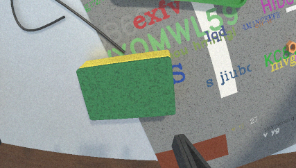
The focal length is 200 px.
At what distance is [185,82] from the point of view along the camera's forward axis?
0.773 ft

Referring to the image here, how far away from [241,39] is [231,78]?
46 millimetres

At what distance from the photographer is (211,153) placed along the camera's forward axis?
27.9 cm

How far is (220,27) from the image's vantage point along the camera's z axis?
208 millimetres

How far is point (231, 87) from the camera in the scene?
0.236 meters

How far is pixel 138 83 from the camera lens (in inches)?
8.03

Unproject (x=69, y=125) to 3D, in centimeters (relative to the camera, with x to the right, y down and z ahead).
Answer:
(-11.4, 6.1, 27.5)

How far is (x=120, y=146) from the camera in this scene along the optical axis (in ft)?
0.932

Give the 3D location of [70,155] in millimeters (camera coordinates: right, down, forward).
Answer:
(-640, 613, 1553)

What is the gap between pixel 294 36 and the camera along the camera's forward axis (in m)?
0.204

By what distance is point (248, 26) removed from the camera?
0.205 meters

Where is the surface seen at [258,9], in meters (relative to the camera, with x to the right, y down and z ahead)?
(0.129, -0.080, 0.196)

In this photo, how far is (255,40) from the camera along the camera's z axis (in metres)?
0.211
